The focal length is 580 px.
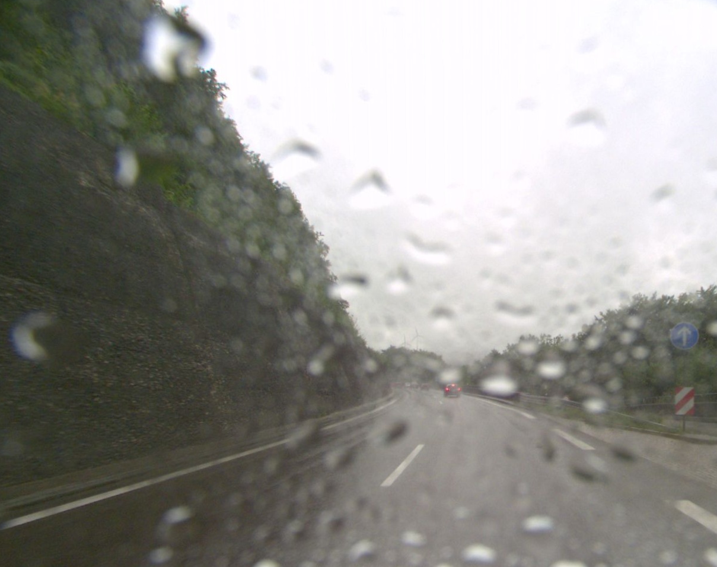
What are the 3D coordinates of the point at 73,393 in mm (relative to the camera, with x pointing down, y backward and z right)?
(2052, -11577, -4893)

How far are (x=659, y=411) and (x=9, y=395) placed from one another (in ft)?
46.2

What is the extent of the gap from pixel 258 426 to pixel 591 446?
10.7 metres

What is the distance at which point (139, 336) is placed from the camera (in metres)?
14.4

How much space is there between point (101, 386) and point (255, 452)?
3574 mm

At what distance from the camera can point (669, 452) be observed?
45.2 ft

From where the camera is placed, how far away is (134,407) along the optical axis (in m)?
13.2

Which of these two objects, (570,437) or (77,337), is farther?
(570,437)

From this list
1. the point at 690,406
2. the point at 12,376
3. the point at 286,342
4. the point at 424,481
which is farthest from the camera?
the point at 286,342

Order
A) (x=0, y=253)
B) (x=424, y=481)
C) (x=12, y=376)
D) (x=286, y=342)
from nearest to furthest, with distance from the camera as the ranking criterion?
(x=424, y=481) → (x=12, y=376) → (x=0, y=253) → (x=286, y=342)

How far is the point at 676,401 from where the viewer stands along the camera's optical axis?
13985mm

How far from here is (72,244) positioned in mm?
13686

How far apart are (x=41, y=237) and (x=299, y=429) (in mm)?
10474

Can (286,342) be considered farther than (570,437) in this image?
Yes

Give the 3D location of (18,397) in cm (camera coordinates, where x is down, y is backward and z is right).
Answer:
(190, -1040, -516)

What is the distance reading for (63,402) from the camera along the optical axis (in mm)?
11141

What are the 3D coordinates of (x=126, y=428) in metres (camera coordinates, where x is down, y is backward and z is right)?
(2.98, -12.64, -4.48)

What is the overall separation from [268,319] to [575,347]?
5057 centimetres

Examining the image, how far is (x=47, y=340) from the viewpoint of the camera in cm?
1153

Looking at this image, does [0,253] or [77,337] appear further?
[77,337]

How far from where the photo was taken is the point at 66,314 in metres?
12.5

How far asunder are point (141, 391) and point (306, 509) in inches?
294

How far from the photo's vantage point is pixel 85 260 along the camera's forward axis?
1383cm
